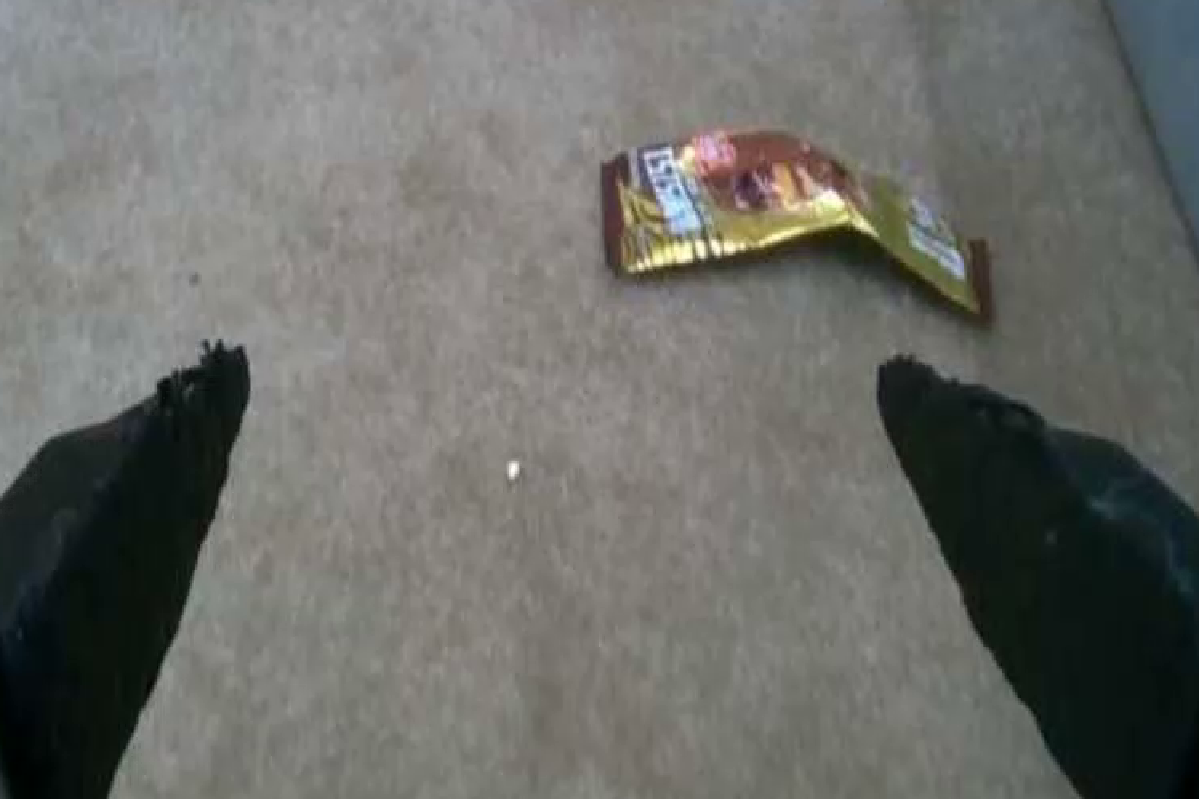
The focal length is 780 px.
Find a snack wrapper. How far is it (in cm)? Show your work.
Location: (775, 202)
Endpoints: (601, 190), (982, 241)
Apparent size = √((982 − 601)² + (241 − 190)²) = 384 px
Physical size ≈ 20.7 cm
Depth = focal length × physical size ÷ apparent size = 780 × 20.7 ÷ 384 = 42.0 cm
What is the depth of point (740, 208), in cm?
41.9
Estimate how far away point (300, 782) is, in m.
0.311
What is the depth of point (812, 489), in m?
0.360
